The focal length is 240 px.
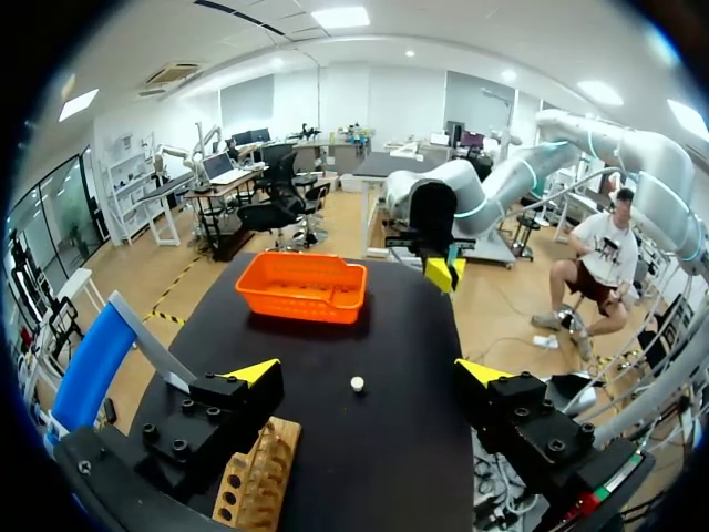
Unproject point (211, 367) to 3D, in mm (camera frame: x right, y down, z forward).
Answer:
(-336, 195, 402)

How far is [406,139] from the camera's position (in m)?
4.194

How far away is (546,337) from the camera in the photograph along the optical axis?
4.473 ft

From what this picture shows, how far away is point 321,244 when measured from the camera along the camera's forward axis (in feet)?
7.340

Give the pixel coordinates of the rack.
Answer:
[260, 488]

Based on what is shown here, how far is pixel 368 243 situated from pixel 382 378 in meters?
1.823

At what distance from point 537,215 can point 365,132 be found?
326.1 cm

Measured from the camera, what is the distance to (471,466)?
271mm

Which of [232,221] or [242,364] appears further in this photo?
[232,221]

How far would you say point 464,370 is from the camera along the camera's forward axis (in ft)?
0.299

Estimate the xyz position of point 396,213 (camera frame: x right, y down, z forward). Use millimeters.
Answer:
(52, -112, 400)

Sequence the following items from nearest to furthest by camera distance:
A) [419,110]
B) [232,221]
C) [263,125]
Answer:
[232,221], [419,110], [263,125]

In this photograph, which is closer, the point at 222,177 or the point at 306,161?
the point at 222,177

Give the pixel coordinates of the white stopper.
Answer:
(357, 384)

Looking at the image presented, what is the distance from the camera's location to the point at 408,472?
27.5cm

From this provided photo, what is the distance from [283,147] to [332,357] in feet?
11.393

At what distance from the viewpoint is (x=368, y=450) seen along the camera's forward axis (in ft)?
1.013

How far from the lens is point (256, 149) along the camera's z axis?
3.995 metres

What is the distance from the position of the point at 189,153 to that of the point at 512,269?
3621 mm
